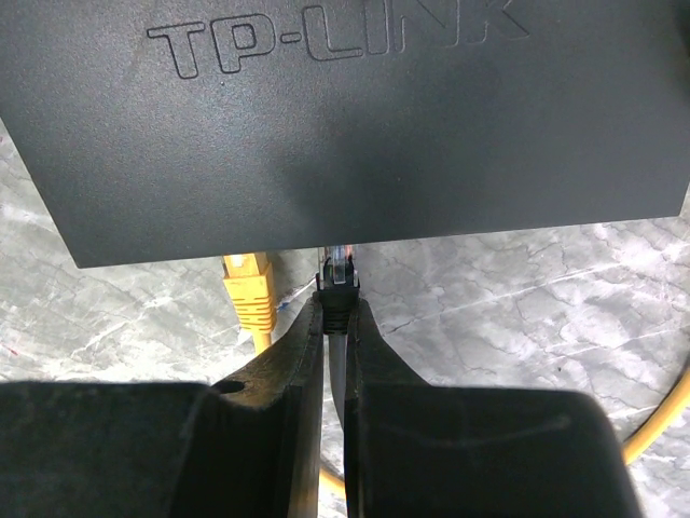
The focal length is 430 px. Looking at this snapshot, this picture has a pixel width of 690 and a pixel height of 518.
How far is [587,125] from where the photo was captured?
0.09 m

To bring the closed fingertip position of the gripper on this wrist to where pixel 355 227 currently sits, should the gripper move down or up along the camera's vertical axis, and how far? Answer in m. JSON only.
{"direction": "up", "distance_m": 0.026}

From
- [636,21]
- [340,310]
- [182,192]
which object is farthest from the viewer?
[340,310]

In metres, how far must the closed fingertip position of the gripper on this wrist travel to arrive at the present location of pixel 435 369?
0.05

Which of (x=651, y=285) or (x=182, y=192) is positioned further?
(x=651, y=285)

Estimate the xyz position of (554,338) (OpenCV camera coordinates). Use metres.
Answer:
(0.075, 0.030, 0.156)

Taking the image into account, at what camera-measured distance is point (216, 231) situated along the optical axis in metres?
0.11

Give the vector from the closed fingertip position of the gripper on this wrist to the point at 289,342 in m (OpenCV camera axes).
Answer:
(-0.010, 0.002, -0.048)

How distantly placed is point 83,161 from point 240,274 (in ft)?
0.16

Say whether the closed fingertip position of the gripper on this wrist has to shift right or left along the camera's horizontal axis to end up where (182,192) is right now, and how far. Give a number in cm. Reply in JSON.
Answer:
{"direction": "left", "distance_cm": 3.6}

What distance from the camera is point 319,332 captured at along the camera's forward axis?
4.32 inches

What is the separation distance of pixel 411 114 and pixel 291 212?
0.120 feet

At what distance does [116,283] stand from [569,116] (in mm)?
149

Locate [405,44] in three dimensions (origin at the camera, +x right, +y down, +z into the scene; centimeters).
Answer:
(1.1, -4.3, 8.5)

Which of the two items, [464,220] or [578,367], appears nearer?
[464,220]

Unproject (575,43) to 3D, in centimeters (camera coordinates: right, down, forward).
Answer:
(4.4, -4.2, 8.3)

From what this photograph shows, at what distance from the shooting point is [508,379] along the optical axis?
167 mm

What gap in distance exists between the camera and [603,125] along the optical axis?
0.298ft

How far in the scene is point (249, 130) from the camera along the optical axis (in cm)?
9.5

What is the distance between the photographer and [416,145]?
95 millimetres

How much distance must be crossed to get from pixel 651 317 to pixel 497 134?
106mm

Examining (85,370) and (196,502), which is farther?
(85,370)

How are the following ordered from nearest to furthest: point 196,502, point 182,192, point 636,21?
1. point 196,502
2. point 636,21
3. point 182,192

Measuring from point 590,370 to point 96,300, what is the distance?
0.19 meters

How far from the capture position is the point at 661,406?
17.1 centimetres

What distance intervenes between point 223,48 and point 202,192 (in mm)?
34

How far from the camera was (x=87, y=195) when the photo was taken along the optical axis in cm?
10.5
